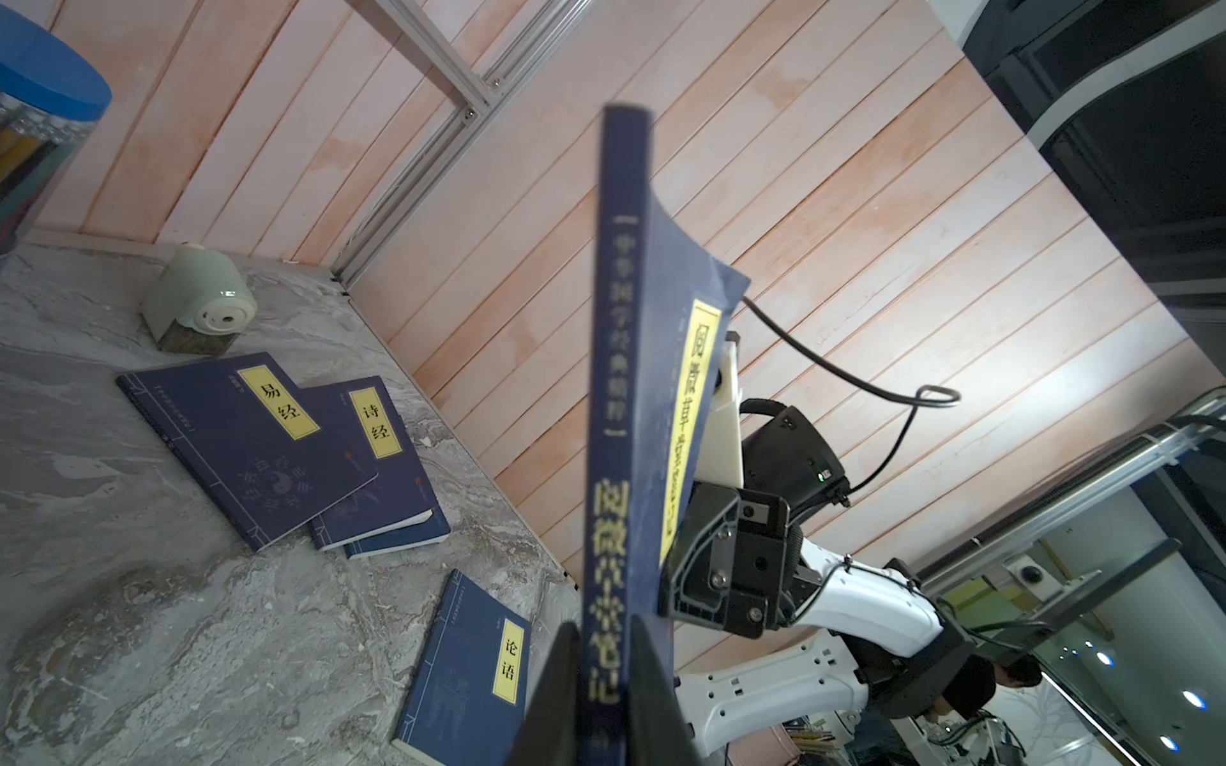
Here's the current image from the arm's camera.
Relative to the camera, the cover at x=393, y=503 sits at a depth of 476 millimeters.
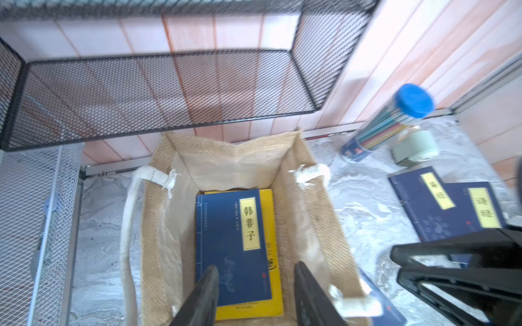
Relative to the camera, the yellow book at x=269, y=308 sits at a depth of 308 millimeters.
